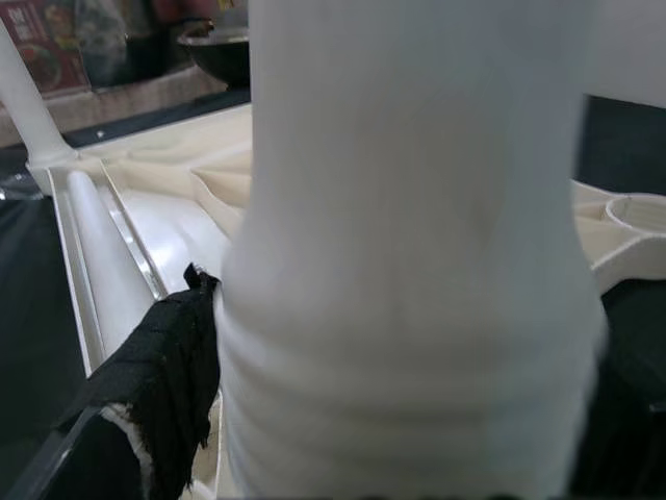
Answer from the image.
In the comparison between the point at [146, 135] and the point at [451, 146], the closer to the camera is the point at [451, 146].
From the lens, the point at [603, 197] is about eleven inches away.
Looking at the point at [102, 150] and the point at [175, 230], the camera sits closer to the point at [175, 230].
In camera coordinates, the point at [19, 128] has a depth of nineteen inches.
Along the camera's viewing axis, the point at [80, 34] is thirty-six inches out.
